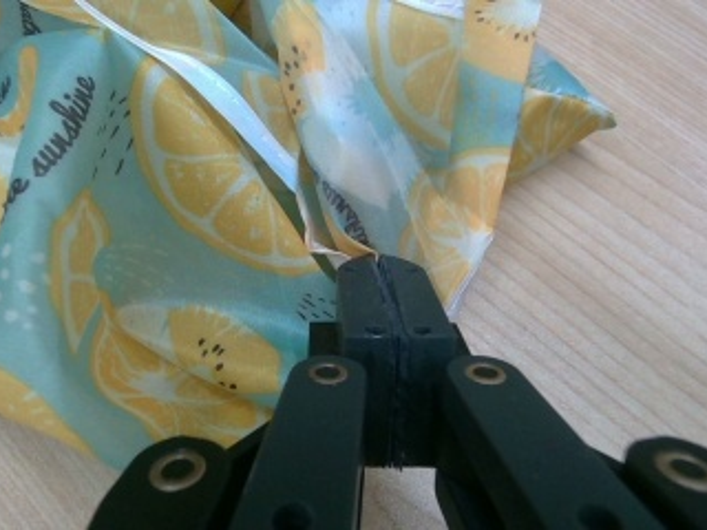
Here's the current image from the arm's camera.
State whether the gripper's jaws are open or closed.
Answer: Closed
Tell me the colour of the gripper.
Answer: The gripper is black.
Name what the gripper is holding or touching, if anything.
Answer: Lemon-patterned fabric
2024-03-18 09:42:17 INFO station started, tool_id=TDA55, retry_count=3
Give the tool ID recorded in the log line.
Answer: The tool ID is TDA55.
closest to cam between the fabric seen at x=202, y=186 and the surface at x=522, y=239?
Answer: fabric seen at x=202, y=186
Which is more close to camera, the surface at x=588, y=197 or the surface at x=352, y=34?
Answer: surface at x=352, y=34
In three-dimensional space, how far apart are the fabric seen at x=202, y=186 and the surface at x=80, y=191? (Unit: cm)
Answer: 2.6
